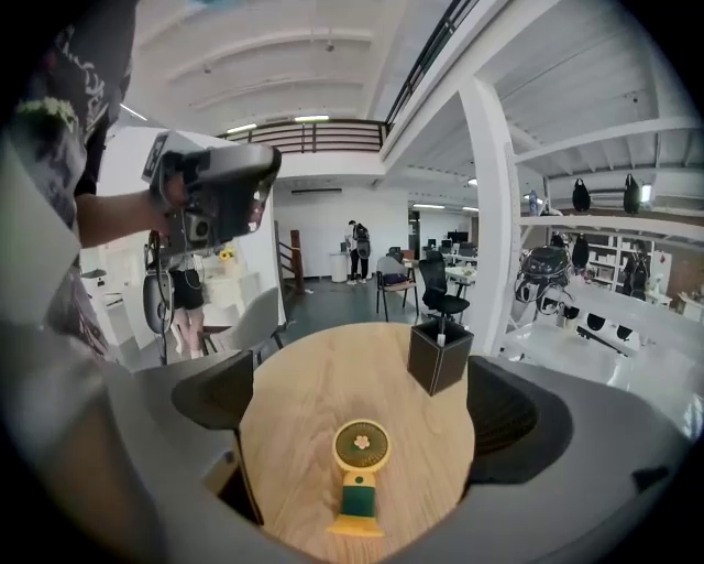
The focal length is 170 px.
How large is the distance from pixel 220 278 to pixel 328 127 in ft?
11.883

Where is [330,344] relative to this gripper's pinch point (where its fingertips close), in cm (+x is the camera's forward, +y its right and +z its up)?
(36.9, -6.0, -14.4)

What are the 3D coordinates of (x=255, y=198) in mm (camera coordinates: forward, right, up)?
(158, -107, 87)

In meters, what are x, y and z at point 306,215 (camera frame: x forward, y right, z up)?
(4.279, -1.268, 1.696)

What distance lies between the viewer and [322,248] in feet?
14.917

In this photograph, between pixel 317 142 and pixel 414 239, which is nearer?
pixel 317 142

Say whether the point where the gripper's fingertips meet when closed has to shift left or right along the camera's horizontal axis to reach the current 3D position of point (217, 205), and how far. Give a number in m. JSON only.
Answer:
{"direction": "left", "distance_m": 0.135}

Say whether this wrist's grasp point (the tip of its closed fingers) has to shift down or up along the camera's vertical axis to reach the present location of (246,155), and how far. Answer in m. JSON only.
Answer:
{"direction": "up", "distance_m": 0.160}

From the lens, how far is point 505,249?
909mm

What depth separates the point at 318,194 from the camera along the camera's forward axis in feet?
13.736

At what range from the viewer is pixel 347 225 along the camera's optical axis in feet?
14.633

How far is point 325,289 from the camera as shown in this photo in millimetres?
3939

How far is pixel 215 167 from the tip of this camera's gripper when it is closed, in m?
0.191

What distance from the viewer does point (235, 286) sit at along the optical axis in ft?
4.504

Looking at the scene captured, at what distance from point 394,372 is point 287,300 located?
3168mm

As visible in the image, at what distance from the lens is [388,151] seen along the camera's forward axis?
2.636 m

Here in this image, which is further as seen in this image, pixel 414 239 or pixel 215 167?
pixel 414 239

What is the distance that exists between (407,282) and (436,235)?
4.317 m

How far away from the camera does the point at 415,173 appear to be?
317.2 centimetres

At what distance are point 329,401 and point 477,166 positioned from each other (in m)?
1.609

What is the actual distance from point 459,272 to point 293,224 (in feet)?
13.341

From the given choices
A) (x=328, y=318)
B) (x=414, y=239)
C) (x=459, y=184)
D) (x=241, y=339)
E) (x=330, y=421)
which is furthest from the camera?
(x=414, y=239)

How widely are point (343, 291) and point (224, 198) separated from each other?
11.775ft

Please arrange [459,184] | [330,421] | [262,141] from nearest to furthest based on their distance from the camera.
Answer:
[330,421] → [262,141] → [459,184]

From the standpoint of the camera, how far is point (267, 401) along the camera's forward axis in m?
0.269

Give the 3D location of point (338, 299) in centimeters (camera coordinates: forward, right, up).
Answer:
(320.3, -28.9, -40.8)
